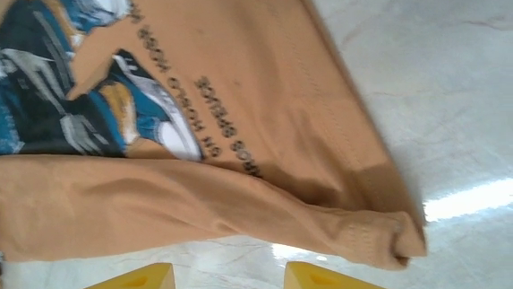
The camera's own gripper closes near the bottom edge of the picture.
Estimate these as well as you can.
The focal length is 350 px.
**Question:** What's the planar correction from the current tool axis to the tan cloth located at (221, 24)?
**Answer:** 0.2 cm to the left, then 5.0 cm up.

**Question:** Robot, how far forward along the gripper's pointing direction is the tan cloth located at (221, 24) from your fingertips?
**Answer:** Approx. 11.6 cm.

